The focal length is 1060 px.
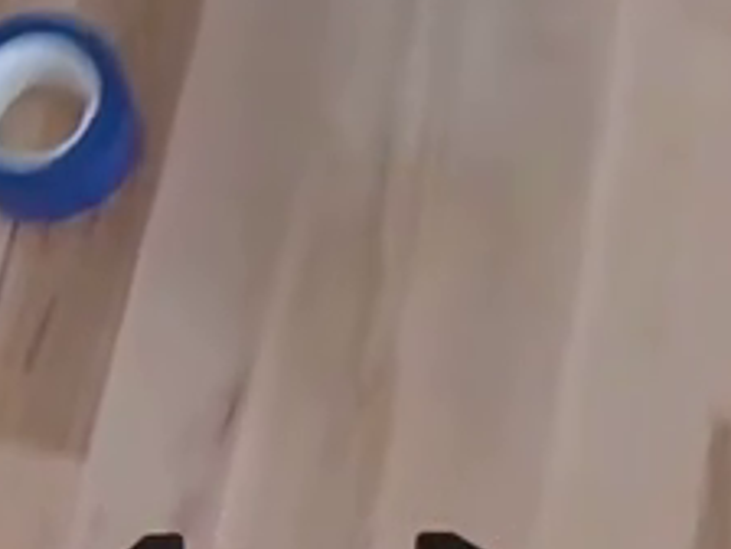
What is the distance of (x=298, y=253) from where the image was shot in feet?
1.11

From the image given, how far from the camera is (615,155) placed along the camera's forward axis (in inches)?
13.79

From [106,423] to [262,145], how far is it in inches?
4.08

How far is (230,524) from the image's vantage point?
308mm

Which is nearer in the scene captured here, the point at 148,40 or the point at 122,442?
the point at 122,442

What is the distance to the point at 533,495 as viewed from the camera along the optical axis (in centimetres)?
31.3

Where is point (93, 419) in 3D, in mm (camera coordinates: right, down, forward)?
(-85, 45, 317)

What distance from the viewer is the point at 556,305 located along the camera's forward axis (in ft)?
1.09

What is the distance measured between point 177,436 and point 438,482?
0.261 feet

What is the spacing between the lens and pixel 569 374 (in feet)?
1.07

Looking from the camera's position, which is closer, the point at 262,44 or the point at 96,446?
the point at 96,446

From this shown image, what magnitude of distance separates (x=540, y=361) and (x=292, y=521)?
89 mm

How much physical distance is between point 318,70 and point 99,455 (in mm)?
145

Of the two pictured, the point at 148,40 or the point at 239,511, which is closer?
the point at 239,511

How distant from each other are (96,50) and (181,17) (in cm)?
4.3

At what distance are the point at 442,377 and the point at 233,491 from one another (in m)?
0.07

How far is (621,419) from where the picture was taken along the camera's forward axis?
1.055 ft

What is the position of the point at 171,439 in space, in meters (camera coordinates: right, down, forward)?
(-0.060, 0.050, 0.316)

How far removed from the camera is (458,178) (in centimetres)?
34.7

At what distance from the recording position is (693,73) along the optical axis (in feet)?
1.18

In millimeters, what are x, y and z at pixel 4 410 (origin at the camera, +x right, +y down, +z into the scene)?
(-113, 42, 318)
